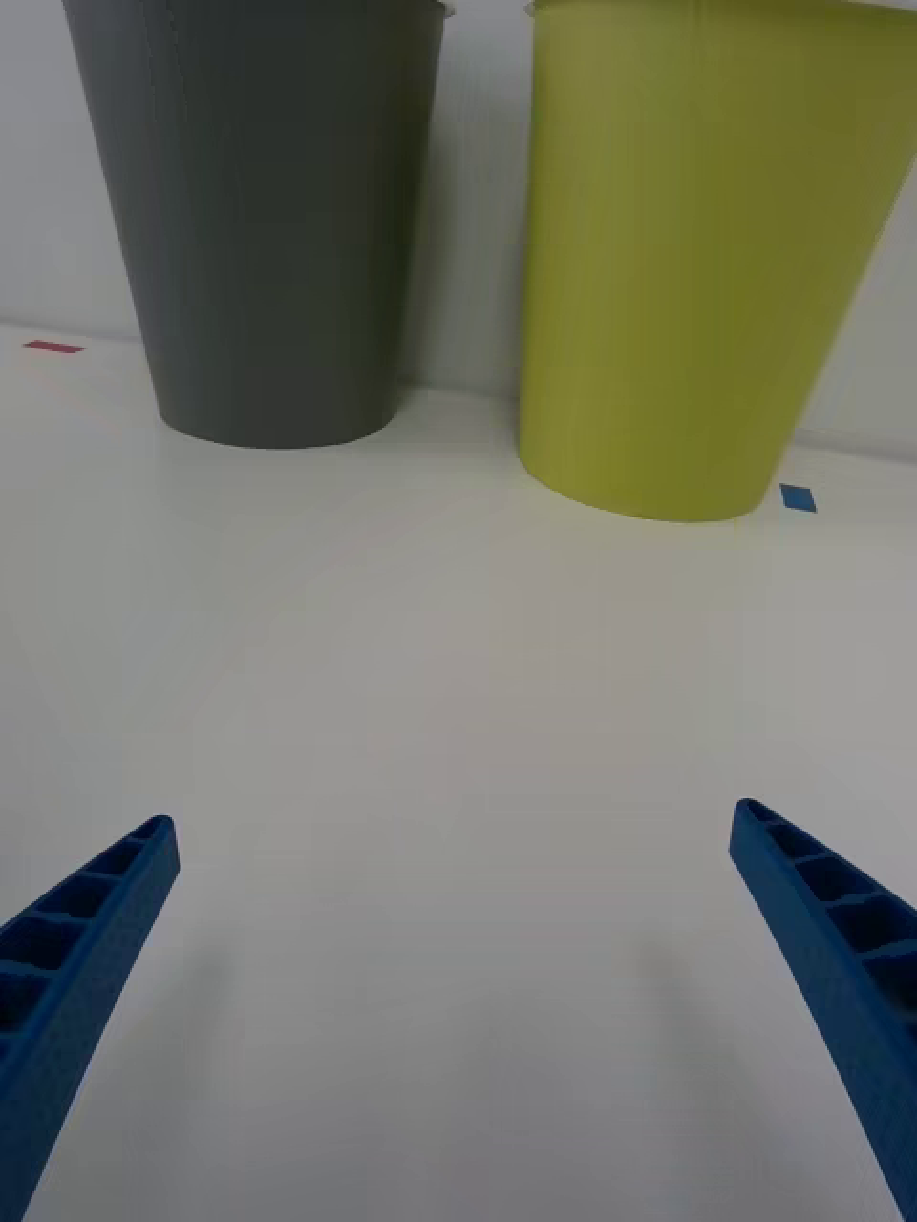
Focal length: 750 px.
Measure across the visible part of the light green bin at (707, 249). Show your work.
Actual size ≈ 16.7 cm
Opposite edges: (526, 253), (866, 263)
Apparent size = √((866 − 526)² + (263 − 253)²) = 340 px
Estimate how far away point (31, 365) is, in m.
0.542
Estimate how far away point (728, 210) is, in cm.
32.3
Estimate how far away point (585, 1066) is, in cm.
17.1
